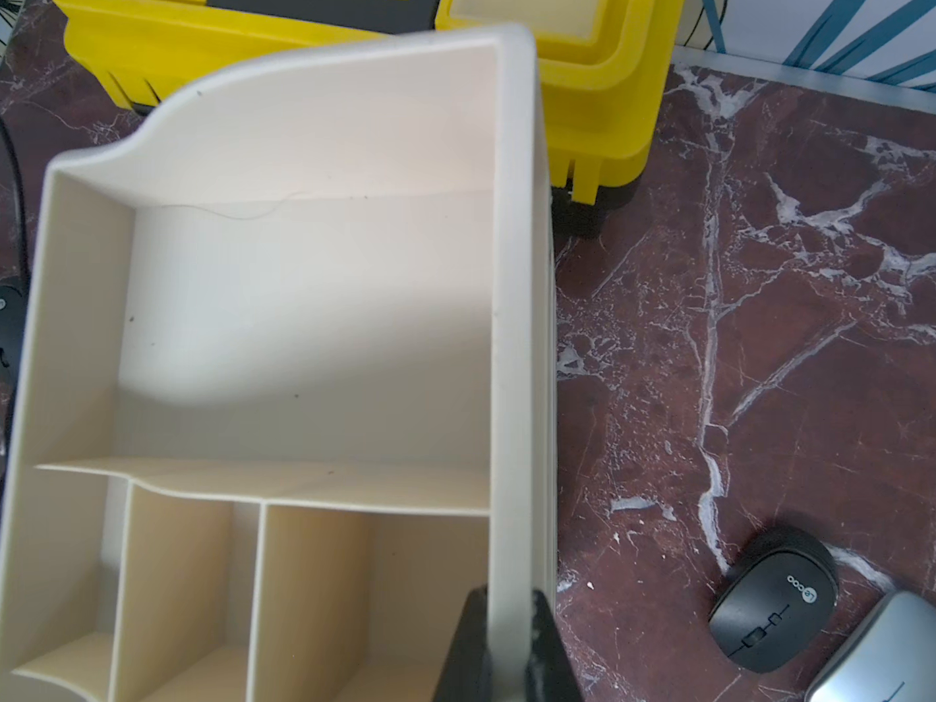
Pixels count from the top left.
Input: Measure how far the yellow toolbox @ [159, 28] and the black table mouse @ [779, 596] are from each other.
A: 0.93 metres
B: 0.50 metres
Output: B
Input: How long is it, the black table mouse @ [779, 596]?
A: 0.10 metres
B: 0.05 metres
Output: A
